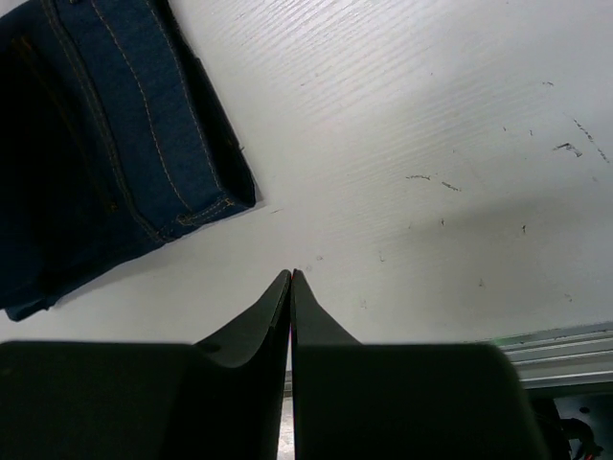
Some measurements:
the point at <562, 46> camera range (centimeters): 19.9
the point at <75, 326> range from camera (centimeters): 46.7
point-to-point distance the point at <75, 326>–the point at <116, 156> (centimeters): 27.5
